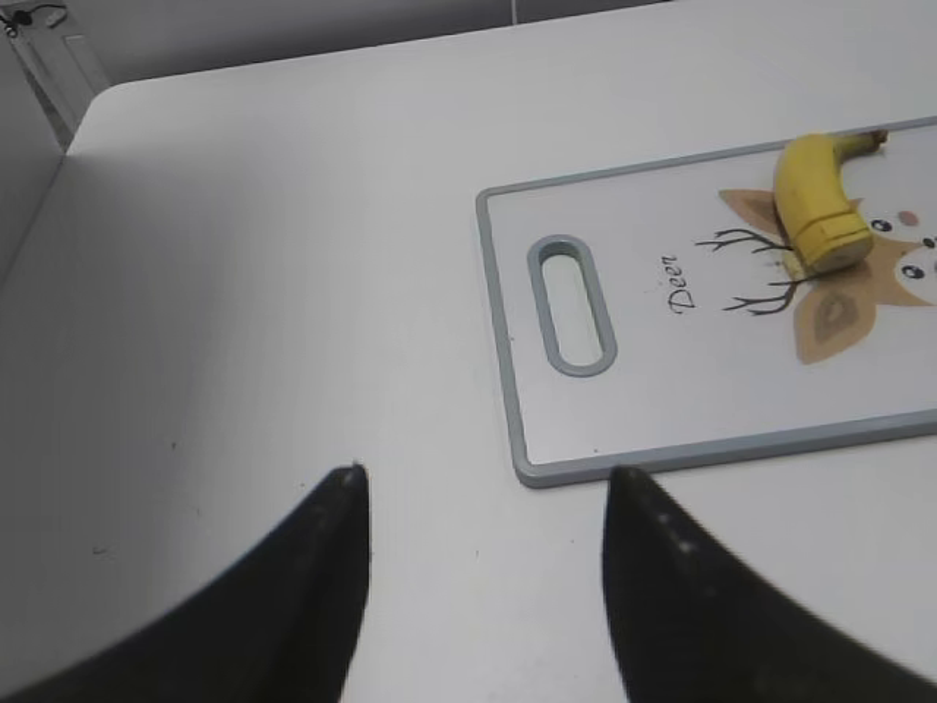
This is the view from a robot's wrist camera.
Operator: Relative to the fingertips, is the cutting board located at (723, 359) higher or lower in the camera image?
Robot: higher
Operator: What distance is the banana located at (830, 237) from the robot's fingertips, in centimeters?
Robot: 35.1 cm
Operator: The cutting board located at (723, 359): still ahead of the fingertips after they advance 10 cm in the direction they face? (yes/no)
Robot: yes
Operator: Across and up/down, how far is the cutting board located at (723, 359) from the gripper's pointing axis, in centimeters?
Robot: 13.2 cm right / 7.9 cm down
